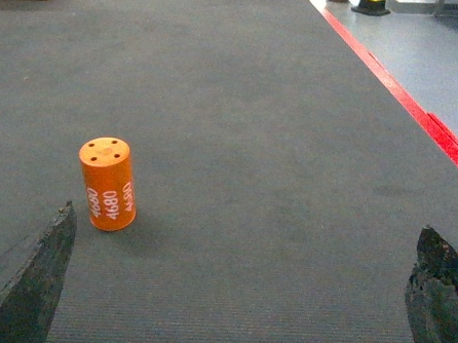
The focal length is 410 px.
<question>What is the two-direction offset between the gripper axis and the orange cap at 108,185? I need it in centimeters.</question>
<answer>8.7 cm left / 15.5 cm down</answer>
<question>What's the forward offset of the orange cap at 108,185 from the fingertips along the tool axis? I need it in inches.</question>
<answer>8.5 in</answer>
